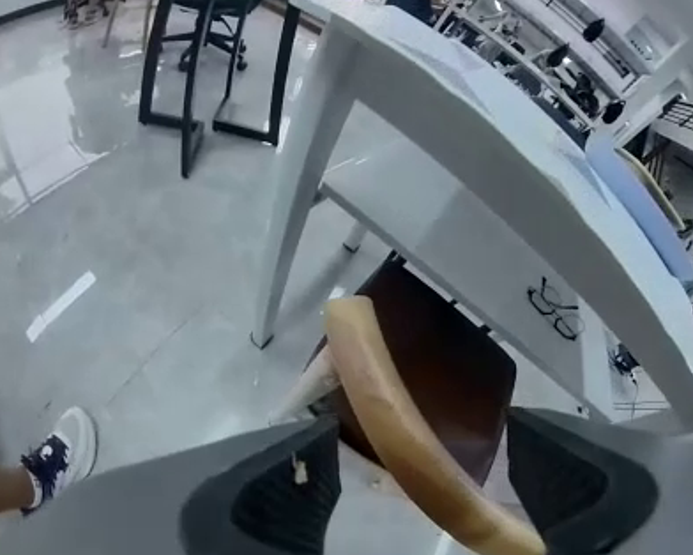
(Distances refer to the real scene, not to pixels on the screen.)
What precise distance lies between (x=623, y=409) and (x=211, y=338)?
96.54 inches

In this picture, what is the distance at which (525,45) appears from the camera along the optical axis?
6.023 feet

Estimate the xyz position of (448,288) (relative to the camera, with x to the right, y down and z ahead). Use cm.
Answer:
(13.6, 1.6, 34.3)

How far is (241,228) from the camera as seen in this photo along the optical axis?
955 millimetres

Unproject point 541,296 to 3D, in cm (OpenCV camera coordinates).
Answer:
(34.1, 3.3, 38.7)

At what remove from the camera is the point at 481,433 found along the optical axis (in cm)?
40.4

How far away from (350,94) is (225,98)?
4.720ft

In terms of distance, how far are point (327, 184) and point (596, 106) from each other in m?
3.11

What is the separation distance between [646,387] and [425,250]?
2.93m

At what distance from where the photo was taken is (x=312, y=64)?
21.1 centimetres

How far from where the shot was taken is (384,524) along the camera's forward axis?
58.5 centimetres

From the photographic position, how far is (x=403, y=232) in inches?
14.06

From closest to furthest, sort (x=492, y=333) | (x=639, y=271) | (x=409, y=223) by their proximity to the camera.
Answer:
1. (x=639, y=271)
2. (x=409, y=223)
3. (x=492, y=333)

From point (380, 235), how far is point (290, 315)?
0.57m

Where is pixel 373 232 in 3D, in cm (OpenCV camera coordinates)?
(3.5, -6.0, 35.3)

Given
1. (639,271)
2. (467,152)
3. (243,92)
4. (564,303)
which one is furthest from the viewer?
(243,92)

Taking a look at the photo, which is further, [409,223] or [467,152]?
[409,223]

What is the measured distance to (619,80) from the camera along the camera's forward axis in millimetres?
1537

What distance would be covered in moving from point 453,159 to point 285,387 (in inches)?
28.36

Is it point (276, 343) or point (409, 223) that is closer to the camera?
point (409, 223)

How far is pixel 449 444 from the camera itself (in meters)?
0.38

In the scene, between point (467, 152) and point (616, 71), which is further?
point (616, 71)

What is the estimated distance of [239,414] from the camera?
0.66 m
